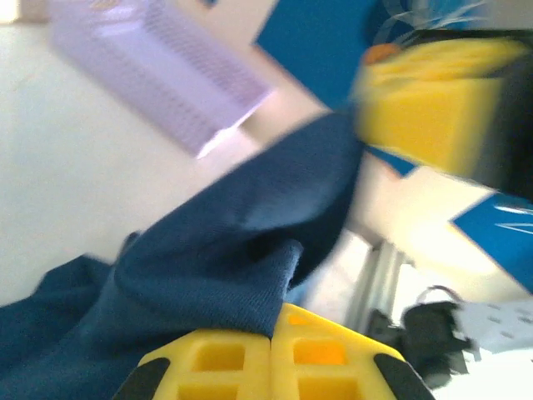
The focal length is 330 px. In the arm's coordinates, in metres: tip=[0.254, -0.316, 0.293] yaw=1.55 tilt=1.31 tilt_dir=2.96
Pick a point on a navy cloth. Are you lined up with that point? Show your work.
Navy cloth: pixel (207, 258)
Spot straight below the gripper: below the image
Gap right in the image ≈ -0.022 m
Gap up in the image ≈ 0.014 m
Image right, in the arm's axes = (cos(yaw), sin(yaw)) = (cos(1.55), sin(1.55)) = (0.021, 1.000)
Image up, in the arm's axes = (-sin(yaw), cos(yaw)) = (-1.000, 0.021)
Move = gap right × image right + gap up × image up = -0.022 × (0.021, 1.000) + 0.014 × (-1.000, 0.021) = (-0.014, -0.022) m
Target = tip + move = (0.254, -0.316) + (-0.014, -0.022) = (0.240, -0.338) m
Length of the move = √((-0.014)² + (-0.022)²) = 0.026 m
Lined up (within 0.02 m)? 0.026 ≥ 0.02, so no
